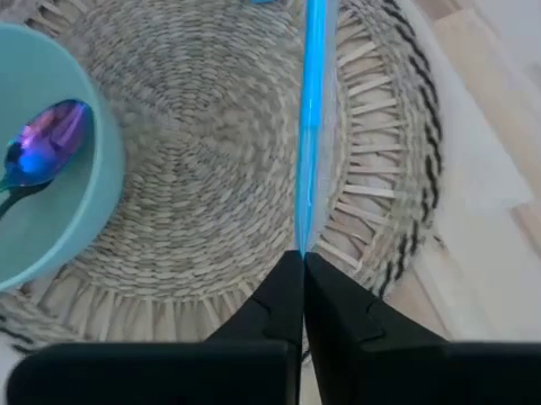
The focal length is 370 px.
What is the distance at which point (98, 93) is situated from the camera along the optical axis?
195 mm

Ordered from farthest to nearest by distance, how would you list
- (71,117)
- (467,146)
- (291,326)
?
1. (467,146)
2. (71,117)
3. (291,326)

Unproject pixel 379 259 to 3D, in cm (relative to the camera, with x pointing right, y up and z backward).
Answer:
(7.2, -3.8, -24.3)

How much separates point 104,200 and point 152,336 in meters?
0.103

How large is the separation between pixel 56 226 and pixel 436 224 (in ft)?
0.858

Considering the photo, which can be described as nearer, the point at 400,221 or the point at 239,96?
the point at 400,221

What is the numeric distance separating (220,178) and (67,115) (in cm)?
10.8

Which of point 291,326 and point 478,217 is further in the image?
point 478,217

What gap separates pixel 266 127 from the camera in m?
0.267

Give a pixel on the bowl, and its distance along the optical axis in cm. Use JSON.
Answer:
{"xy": [108, 146], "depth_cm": 19.3}

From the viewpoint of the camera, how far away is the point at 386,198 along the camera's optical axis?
0.828ft

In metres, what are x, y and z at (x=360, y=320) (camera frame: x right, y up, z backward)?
(0.016, -0.021, -0.065)

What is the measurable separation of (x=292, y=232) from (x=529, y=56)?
0.221 meters

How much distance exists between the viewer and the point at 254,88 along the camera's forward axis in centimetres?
27.4

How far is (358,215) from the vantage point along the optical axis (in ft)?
0.823

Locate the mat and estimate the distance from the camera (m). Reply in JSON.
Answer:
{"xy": [211, 169], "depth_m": 0.263}

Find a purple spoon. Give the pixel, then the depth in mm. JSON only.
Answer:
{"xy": [49, 134], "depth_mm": 230}

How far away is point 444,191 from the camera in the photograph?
254mm

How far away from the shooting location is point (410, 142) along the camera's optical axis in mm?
258

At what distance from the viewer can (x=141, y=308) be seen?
0.249m
